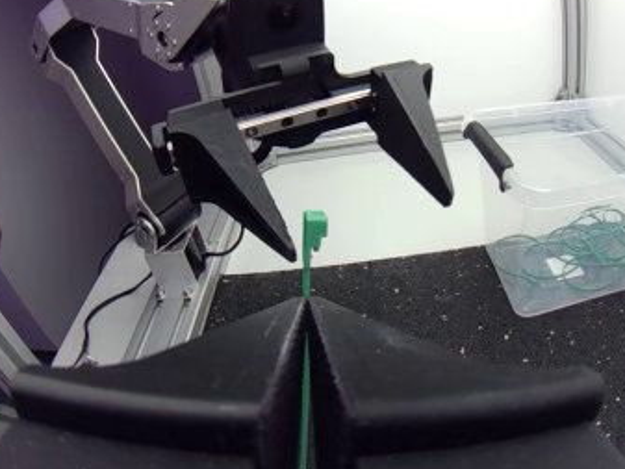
Find the depth of the surface at (447, 50). Use centimetres.
74.0
Q: distance between the surface at (622, 286) and the surface at (522, 73)? Use centimetres.
53.7
Which is more close to camera, the surface at (548, 165) or the surface at (568, 49)?
surface at (548, 165)
Compute the depth of the surface at (427, 275) in camera coordinates. Use centimetres.
50.3
90 cm — is the surface at (622, 286) closer than that to the camera? Return a boolean.
true
Say which is more distant from the camera: the surface at (143, 204) or the surface at (522, 73).
surface at (522, 73)
How much distance lies between the surface at (447, 50) and the surface at (427, 275), point to point? Use centimetres.
48.7
I'd like to know the distance between the surface at (568, 49) and the surface at (143, 204). Use centimetres.
82.4
